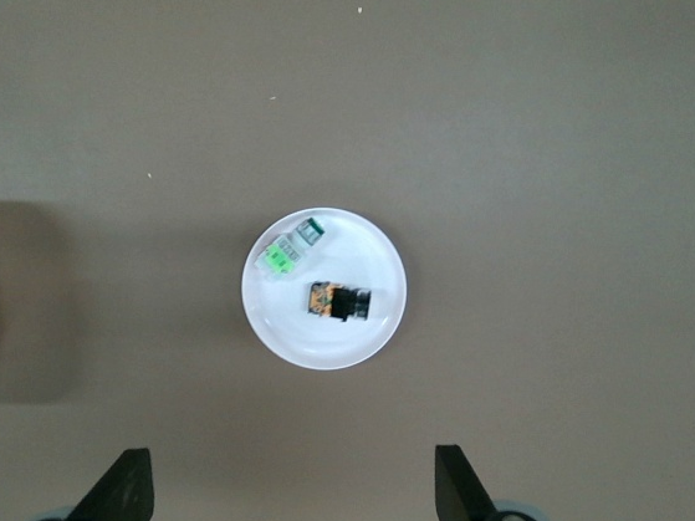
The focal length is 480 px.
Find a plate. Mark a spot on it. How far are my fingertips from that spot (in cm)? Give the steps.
Where the fingertips would meet: at (293, 455), depth ≈ 16.4 cm
Plate: at (353, 254), depth ≈ 54.5 cm
Ahead = object depth - fingertip depth = 54.5 - 16.4 = 38.1 cm
Right of the fingertips ≈ 4.3 cm
Down from the fingertips ≈ -8.9 cm
Straight-line distance = sqrt(ahead^2 + right^2 + down^2) = sqrt(38.1^2 + 4.3^2 + (-8.9)^2) = 39.4 cm
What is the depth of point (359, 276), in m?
0.55
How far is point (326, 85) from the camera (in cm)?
52.3
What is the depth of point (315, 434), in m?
0.59
